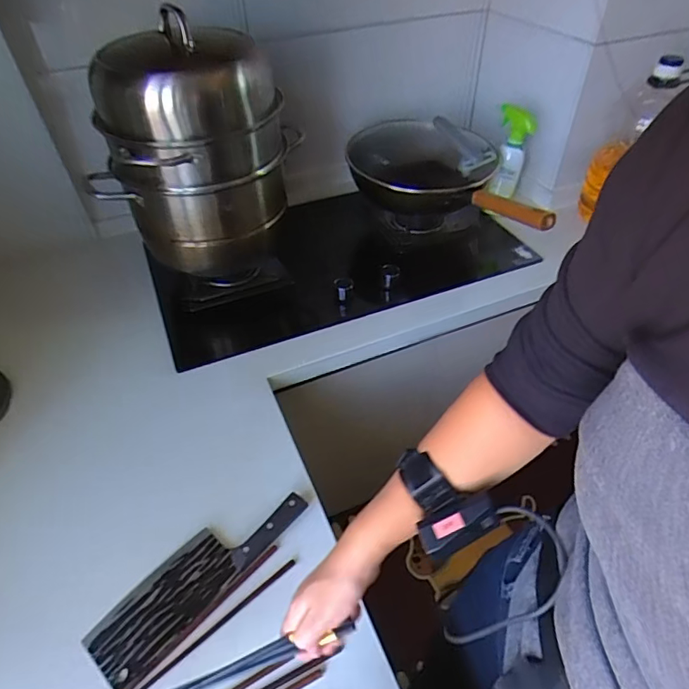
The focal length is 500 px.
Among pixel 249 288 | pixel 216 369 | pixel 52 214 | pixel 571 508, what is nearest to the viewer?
pixel 571 508

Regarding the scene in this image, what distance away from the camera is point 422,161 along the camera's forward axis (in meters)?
1.090

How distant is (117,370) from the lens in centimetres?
88.3

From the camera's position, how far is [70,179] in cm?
109.0

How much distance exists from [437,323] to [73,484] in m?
0.705

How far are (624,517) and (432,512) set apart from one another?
9.51 inches

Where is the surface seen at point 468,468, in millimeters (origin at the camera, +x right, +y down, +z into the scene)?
(112, 112, 455)

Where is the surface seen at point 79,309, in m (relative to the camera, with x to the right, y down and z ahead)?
(-0.698, -0.091, 1.319)

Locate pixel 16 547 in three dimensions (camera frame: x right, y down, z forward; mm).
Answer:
(-512, 317, 782)

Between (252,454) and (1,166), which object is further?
(1,166)

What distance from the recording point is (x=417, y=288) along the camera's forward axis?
50.79 inches

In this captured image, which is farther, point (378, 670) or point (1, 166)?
point (1, 166)

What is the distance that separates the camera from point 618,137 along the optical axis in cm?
108.7

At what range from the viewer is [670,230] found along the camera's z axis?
0.234 m

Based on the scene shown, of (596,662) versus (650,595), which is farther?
(596,662)

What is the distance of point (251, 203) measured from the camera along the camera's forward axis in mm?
890

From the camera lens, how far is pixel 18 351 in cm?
125.3

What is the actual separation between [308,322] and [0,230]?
0.726 meters

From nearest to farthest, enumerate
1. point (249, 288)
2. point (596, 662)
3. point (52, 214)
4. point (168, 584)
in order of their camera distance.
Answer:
1. point (596, 662)
2. point (168, 584)
3. point (249, 288)
4. point (52, 214)

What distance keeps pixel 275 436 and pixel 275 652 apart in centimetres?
44.8

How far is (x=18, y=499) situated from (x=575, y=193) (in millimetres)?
1308

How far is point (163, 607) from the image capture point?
0.597 metres

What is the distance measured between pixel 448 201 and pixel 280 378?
0.483 m
